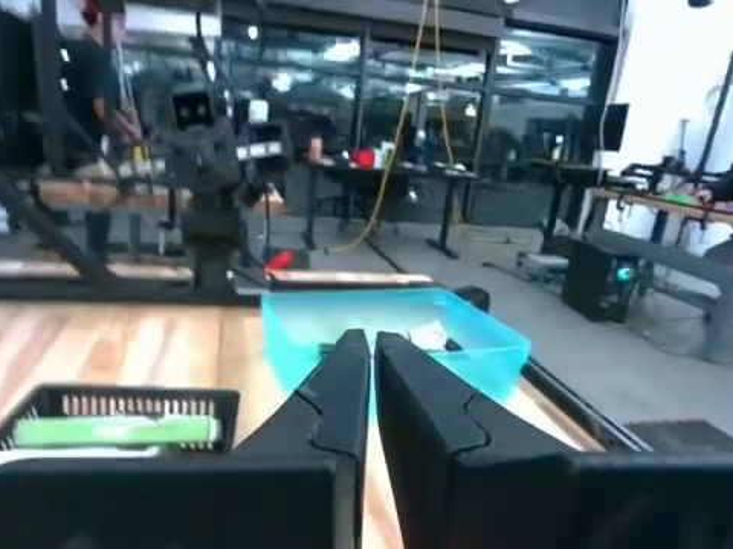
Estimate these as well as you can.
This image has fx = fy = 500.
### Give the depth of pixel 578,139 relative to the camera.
4.28 meters.

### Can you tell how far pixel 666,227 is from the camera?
3.76 meters.

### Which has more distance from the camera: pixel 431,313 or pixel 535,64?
Pixel 535,64.

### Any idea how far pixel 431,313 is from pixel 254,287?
0.27 meters.

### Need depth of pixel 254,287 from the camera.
0.74 meters.

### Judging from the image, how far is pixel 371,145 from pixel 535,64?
1.87 meters.

